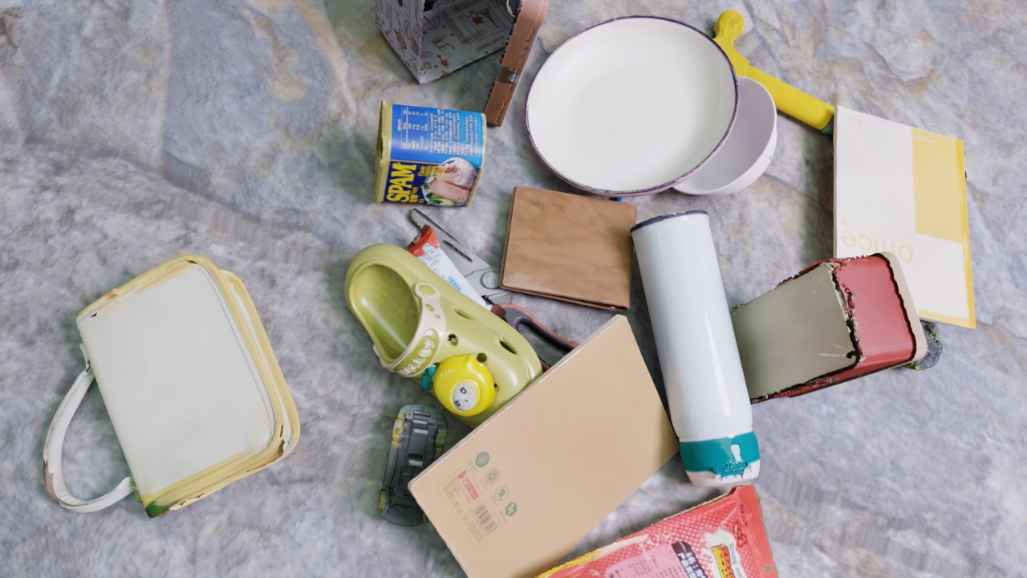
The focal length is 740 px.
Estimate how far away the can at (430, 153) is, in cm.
61.6
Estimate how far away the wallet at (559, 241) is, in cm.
64.5
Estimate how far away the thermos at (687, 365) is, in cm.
61.4
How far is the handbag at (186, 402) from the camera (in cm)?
54.3
